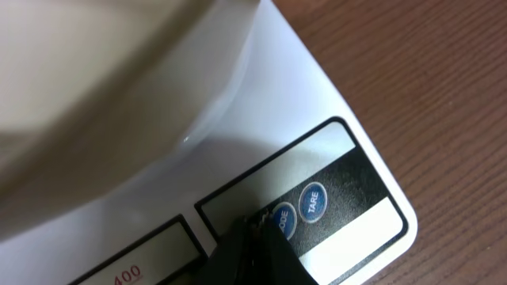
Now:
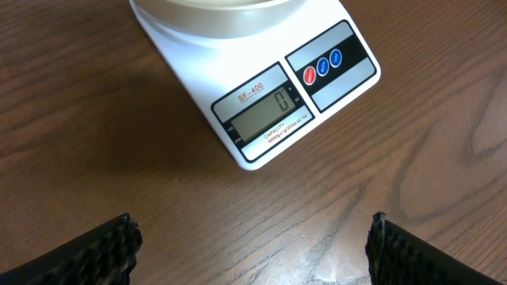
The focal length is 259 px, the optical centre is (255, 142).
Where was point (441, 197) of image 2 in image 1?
out of view
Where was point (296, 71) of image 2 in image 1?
[221, 235]
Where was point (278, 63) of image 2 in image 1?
[180, 220]
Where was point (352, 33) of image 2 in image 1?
[352, 146]
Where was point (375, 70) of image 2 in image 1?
[404, 226]
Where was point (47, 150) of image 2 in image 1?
out of view
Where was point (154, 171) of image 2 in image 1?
out of view
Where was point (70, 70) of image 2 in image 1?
out of view
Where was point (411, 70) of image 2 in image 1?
[484, 204]
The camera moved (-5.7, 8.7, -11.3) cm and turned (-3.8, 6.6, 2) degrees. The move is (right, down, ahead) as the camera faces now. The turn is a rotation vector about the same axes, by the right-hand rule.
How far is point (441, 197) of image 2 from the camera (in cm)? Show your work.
Match in image 1: out of view, so can't triangulate
Estimated depth ≈ 23.2 cm
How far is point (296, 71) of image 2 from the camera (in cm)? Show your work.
Match in image 1: (221, 235)
Lens distortion: small
Corrected for the turn = (221, 235) rotated by (3.8, -6.6, -2) degrees = (194, 219)
Parallax in y = 219 − 71 = 148 px
Pixels from centre = 219 − 142 = 77 px
Depth = (focal length × move down − pixels from centre × move ahead) / parallax = (259 × 8.7 − 77 × (-11.3)) / 148 = (2253.3 − (-870.1)) / 148 = 3123.4 / 148 = 21.1 cm
